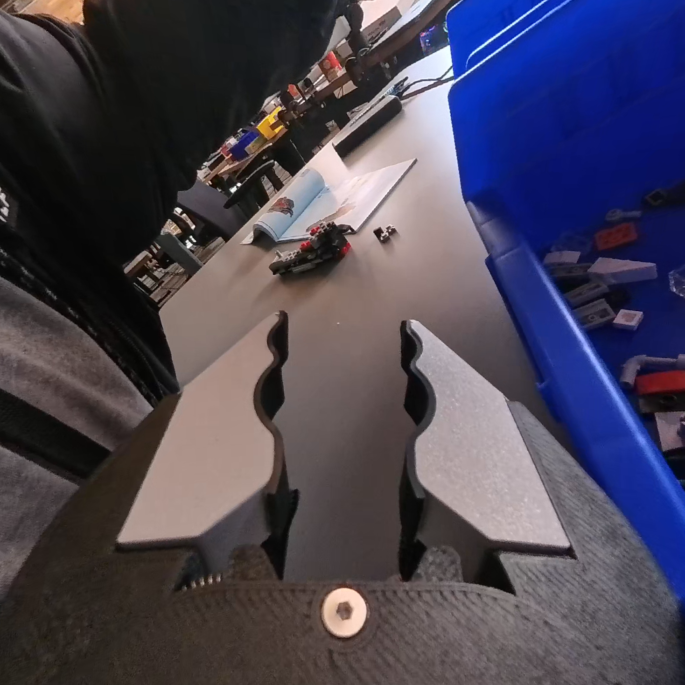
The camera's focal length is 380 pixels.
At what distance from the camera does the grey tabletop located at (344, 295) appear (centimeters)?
34.2 cm
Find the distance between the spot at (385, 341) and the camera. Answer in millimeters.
261 mm
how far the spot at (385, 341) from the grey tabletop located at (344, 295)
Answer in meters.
0.095 m
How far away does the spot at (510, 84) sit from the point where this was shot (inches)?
7.0 in
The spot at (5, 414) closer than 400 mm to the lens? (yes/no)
yes
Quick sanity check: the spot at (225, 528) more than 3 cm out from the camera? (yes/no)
yes
